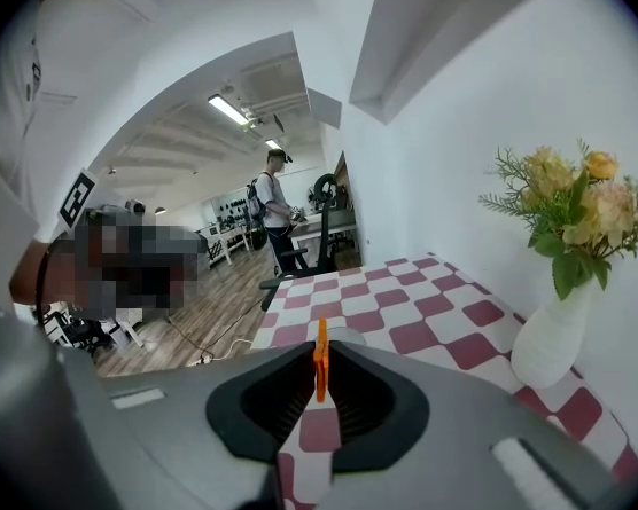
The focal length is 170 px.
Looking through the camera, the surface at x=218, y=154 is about 406.2 centimeters away.
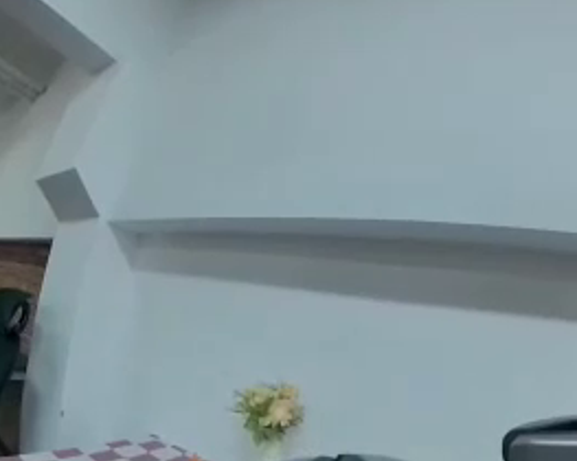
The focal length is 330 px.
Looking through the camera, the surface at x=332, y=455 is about 70.9 centimeters away.
